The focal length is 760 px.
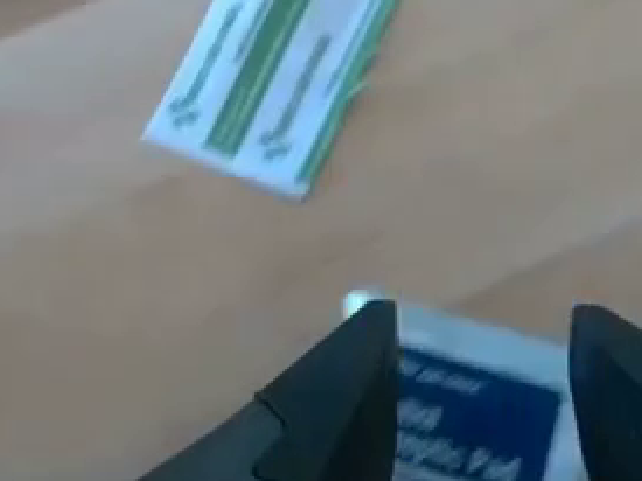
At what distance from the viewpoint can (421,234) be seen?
0.447ft

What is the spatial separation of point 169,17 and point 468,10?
0.060m

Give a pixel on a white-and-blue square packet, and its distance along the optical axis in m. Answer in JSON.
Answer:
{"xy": [458, 451], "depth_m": 0.126}

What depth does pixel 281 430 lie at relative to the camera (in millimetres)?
69

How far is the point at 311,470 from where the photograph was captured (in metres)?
0.061

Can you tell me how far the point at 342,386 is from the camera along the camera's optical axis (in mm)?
77

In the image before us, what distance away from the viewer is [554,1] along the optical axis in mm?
144

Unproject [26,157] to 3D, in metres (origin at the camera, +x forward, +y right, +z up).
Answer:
(0.152, -0.055, 0.016)

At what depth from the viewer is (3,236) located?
0.487ft

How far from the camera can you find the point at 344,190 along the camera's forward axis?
0.141 meters

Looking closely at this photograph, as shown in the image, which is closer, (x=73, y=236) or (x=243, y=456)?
(x=243, y=456)

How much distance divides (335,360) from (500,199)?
6.3cm

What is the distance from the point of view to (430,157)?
5.51 inches

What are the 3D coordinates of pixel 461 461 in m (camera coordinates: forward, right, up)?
(0.125, 0.024, -0.037)

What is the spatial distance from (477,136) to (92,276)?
0.246 ft

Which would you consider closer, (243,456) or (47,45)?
(243,456)

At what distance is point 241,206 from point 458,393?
5.2 centimetres

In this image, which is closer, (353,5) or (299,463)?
(299,463)
